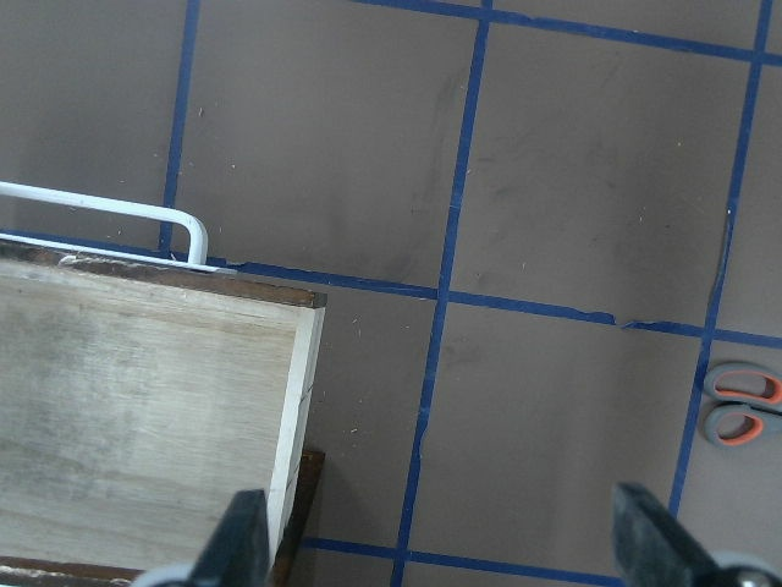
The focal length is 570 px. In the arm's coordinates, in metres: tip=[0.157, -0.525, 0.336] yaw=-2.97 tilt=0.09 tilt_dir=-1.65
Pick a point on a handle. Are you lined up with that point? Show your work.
Handle: at (715, 385)
Where the gripper would land: (403, 353)
Offset right in the image ≈ 0.278 m
Offset up in the image ≈ -0.037 m
Image right, in the arm's axes = (cos(yaw), sin(yaw)) = (cos(-2.97), sin(-2.97)) = (-0.985, -0.171)
Image up, in the arm's axes = (-sin(yaw), cos(yaw)) = (0.171, -0.985)
Move = offset right · image right + offset up · image up = 0.278 · (-0.985, -0.171) + (-0.037) · (0.171, -0.985) = (-0.280, -0.011) m
Goal = tip + move = (0.157, -0.525) + (-0.280, -0.011) = (-0.123, -0.536) m
Length of the move = √((-0.280)² + (-0.011)²) = 0.280 m
Lined up (within 0.02 m)? 0.280 ≥ 0.02, so no
